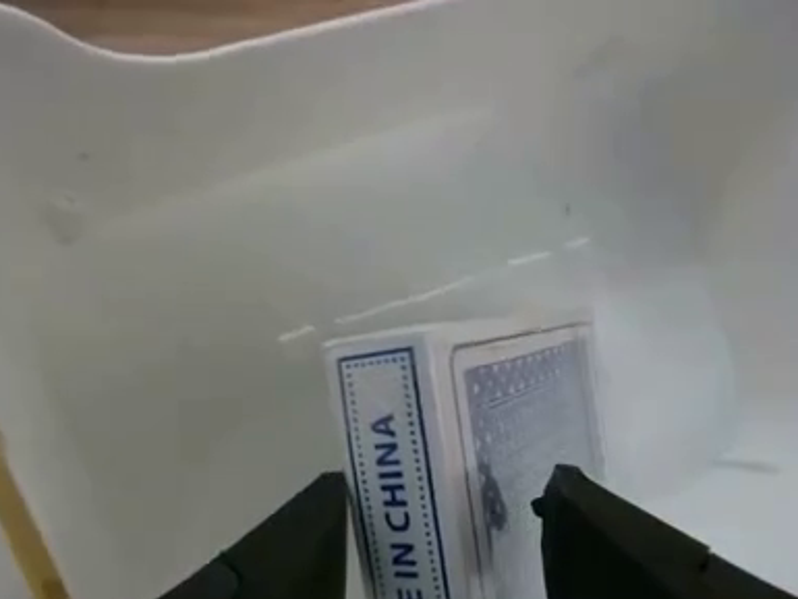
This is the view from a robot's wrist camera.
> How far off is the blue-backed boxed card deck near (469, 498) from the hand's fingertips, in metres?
0.010m.
